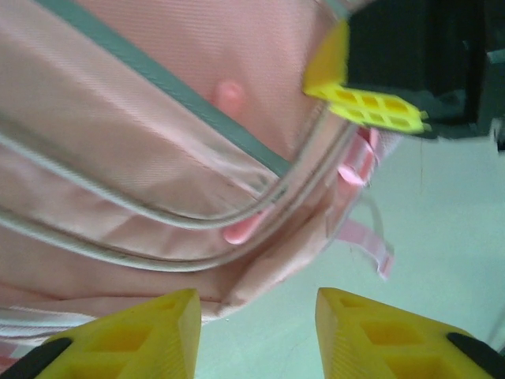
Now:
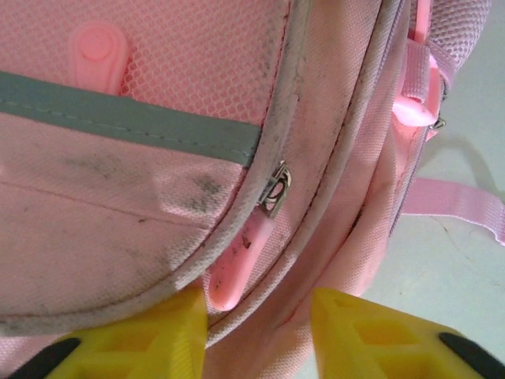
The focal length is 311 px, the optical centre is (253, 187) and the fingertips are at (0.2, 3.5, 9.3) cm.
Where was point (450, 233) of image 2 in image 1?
[352, 254]
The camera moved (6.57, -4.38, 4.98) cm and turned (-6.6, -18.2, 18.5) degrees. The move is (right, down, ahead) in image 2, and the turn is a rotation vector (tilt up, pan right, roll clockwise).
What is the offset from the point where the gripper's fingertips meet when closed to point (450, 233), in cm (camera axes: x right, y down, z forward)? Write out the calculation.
Match in image 1: (352, 254)
Lens distortion: small
Corrected for the turn = (352, 254) rotated by (6.6, 18.2, -18.5) degrees = (488, 168)
Shift in y = 168 − 233 = -65 px
Pixels from centre = 168 − 187 = -19 px
Depth = (focal length × move down − pixels from centre × move ahead) ÷ shift = (311 × (-4.38) − (-19) × 4.98) ÷ (-65) = (-1362.18 − (-94.62)) ÷ (-65) = -1267.56 ÷ (-65) = 19.5 cm
Right of the camera = (x − centre x) × depth ÷ focal length = (450 − 253) × 19.5 ÷ 311 = 12.4 cm
Down from the camera = (y − centre y) × depth ÷ focal length = (233 − 187) × 19.5 ÷ 311 = 2.9 cm
Offset = (right, down, depth) − fingertips = (12.4, 2.9, 19.5) − (0.2, 3.5, 9.3) = (12.2, -0.6, 10.2) cm
Between the fingers? no
